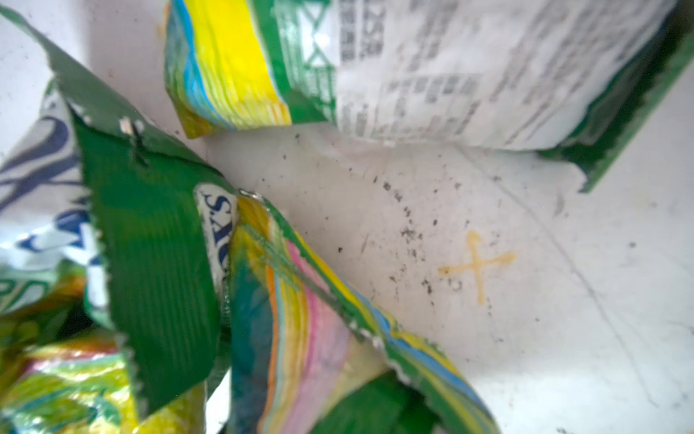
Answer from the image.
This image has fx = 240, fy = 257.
What's the range from the camera to point (x=525, y=313)?
1) 3.4cm 2) 9.0cm 3) 5.5cm 4) 2.1cm
2
Looking at this photo, what's the depth of point (x=606, y=315)?
1) 4.3cm 2) 8.4cm
2
I need to know if point (x=621, y=417) is closer than 20cm to the camera.
1) Yes 2) No
1
is point (x=597, y=266) closer than 6cm to the camera
1) No 2) Yes
1
Estimate depth: point (x=118, y=26).
1) 5.1cm 2) 2.6cm 3) 9.9cm
3
